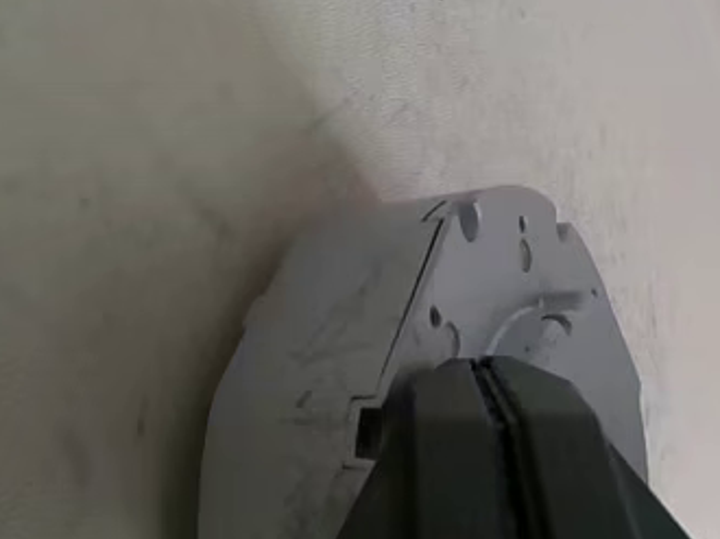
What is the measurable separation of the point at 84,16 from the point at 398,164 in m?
0.08

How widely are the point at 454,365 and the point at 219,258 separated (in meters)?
0.04

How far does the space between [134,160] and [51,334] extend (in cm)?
2.6

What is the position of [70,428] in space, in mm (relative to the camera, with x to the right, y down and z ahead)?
(-33, 18, 96)

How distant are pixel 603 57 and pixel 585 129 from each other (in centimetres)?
3.8

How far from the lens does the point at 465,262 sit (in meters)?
0.11

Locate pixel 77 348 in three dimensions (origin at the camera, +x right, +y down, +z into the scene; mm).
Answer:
(-32, 9, 99)

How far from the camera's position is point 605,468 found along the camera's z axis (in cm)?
6.9

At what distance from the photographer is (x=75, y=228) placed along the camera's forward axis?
0.10 metres

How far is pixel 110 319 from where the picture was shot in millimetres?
103

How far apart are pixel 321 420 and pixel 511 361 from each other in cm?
2.2

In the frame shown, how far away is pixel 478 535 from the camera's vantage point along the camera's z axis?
63mm

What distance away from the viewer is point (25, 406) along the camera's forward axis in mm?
92

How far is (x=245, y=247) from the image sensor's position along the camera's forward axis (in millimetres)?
126

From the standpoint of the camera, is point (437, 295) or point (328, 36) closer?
point (437, 295)

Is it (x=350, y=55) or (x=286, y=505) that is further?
(x=350, y=55)

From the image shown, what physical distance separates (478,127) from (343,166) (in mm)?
61

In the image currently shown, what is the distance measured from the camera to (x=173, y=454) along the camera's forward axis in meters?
0.11

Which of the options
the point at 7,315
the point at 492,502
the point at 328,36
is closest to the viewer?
the point at 492,502

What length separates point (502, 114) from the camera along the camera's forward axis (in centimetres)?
21.5

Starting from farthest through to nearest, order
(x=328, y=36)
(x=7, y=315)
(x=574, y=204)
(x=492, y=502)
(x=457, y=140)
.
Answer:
(x=574, y=204) > (x=457, y=140) > (x=328, y=36) > (x=7, y=315) > (x=492, y=502)

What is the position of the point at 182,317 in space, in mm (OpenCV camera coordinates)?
(-23, 6, 113)

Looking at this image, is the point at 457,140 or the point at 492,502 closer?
the point at 492,502
